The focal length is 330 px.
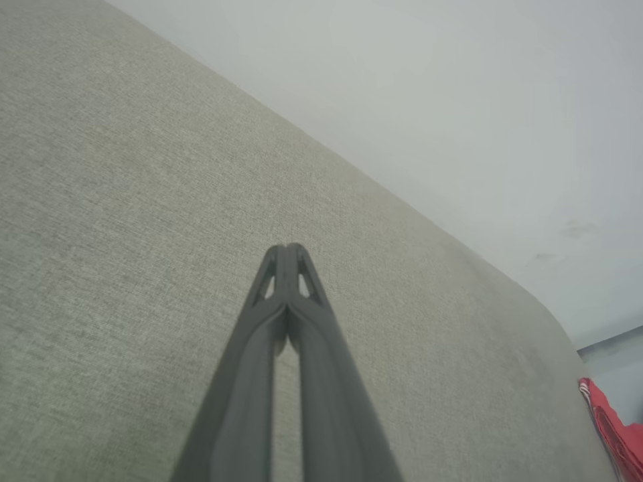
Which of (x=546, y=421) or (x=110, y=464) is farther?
(x=546, y=421)

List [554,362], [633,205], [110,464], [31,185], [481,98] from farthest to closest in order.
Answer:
[633,205] → [481,98] → [554,362] → [31,185] → [110,464]

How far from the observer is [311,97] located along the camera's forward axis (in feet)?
1.94

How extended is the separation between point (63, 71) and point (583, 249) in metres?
1.03

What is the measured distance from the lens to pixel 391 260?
0.35m

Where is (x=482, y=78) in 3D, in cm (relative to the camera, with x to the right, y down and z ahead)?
(27.5, -27.9, 56.2)

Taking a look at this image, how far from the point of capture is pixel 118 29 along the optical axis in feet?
1.05

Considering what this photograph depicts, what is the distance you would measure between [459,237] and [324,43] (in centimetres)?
53.2

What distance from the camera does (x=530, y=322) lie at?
20.25 inches

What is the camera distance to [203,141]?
27.8 centimetres

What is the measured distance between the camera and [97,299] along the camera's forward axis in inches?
6.22

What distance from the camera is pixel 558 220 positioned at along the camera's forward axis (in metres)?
0.76

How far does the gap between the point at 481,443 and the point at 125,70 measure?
1.442 feet

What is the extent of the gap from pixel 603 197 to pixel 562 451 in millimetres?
595

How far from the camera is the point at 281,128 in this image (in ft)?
1.30

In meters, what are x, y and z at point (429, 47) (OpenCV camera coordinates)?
(0.176, -0.318, 0.532)

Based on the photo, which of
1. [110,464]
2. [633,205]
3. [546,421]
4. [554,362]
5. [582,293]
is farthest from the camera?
[582,293]

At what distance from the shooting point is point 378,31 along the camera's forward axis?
517 mm

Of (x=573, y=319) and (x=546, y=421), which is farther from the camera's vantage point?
(x=573, y=319)

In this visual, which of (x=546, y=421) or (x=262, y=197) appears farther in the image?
(x=546, y=421)

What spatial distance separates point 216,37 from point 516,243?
30.94 inches

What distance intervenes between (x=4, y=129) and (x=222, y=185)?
0.14 m

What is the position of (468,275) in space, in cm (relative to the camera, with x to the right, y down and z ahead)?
(20.2, 4.7, 46.6)
